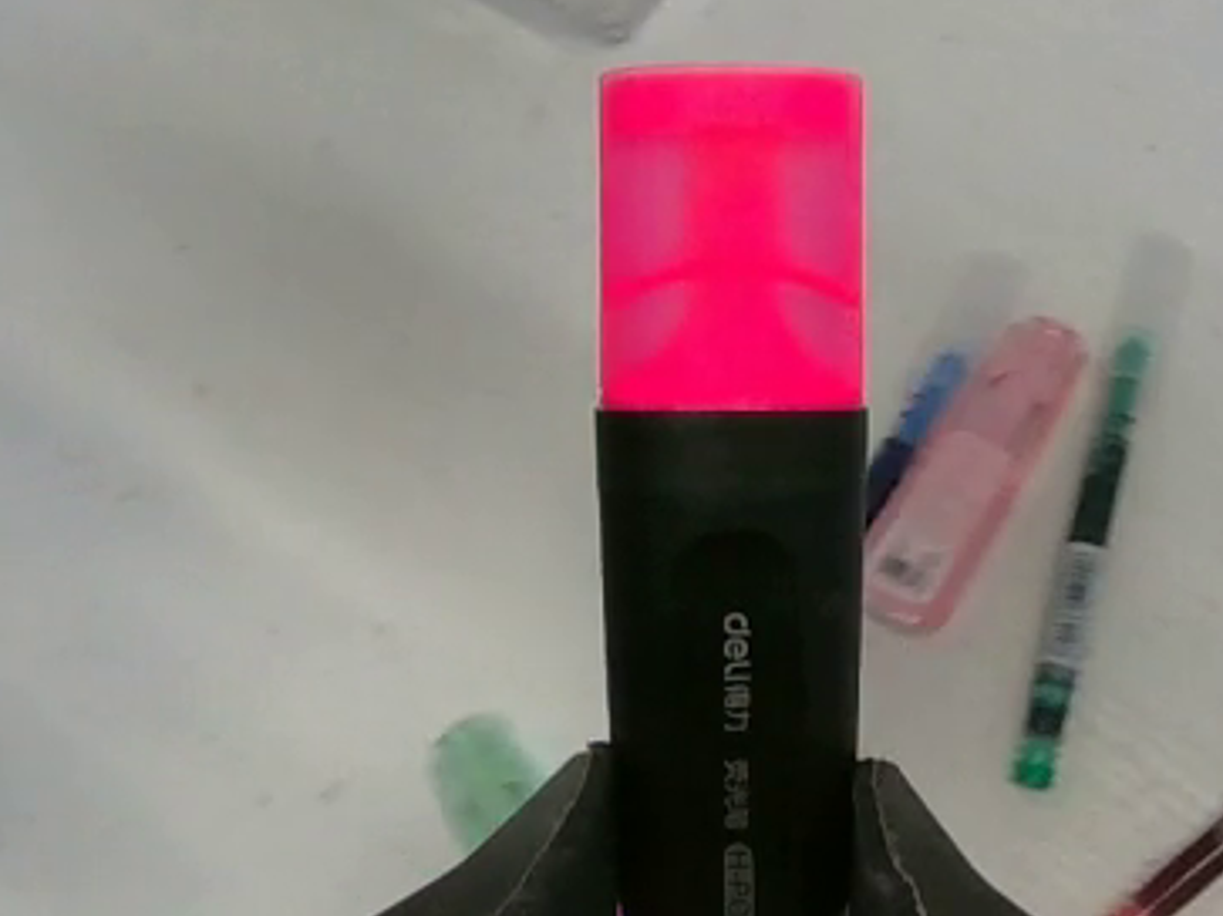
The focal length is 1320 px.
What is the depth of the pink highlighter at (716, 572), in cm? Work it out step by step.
True size ≈ 2.6 cm
Opposite edges: (604, 572), (857, 572)
Size in the image = 857 - 604 = 253 px
Distance = focal length × true size / size in the image = 1320 × 2.6 / 253 = 13.6 cm
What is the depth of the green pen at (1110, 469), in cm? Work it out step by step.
True size ≈ 14.3 cm
Opposite edges: (1035, 785), (1166, 241)
Size in the image = √((1166 - 1035)² + (785 - 241)²) = 560 px
Distance = focal length × true size / size in the image = 1320 × 14.3 / 560 = 33.7 cm
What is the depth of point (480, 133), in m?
0.379
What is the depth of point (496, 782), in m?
0.327
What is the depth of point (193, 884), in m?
0.345
